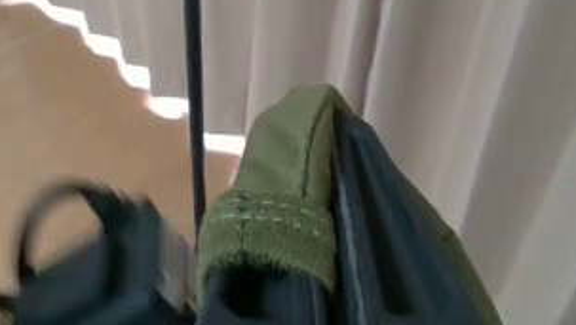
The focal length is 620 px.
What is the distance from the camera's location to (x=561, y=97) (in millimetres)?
739

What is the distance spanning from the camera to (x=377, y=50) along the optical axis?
880 mm

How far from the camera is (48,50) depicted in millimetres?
1615

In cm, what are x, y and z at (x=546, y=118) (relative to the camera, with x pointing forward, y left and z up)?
(76.8, -31.6, 5.4)

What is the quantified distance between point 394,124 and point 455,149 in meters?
0.105

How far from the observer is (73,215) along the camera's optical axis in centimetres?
127.0

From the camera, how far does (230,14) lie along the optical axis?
1057 mm

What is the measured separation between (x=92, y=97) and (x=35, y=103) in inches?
5.47

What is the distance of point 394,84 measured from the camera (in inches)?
35.59

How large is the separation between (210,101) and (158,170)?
0.204 meters

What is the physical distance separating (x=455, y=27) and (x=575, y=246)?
332 millimetres

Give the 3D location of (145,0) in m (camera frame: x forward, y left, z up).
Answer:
(1.221, 0.285, 0.322)

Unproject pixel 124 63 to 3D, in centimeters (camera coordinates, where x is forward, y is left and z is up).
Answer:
(144.4, 38.5, 23.3)

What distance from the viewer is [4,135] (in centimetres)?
142.0

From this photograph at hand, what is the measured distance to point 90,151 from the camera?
138.4cm

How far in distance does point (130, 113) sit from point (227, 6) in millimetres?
515

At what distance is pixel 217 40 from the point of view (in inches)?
44.25

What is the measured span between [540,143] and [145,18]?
2.669 feet
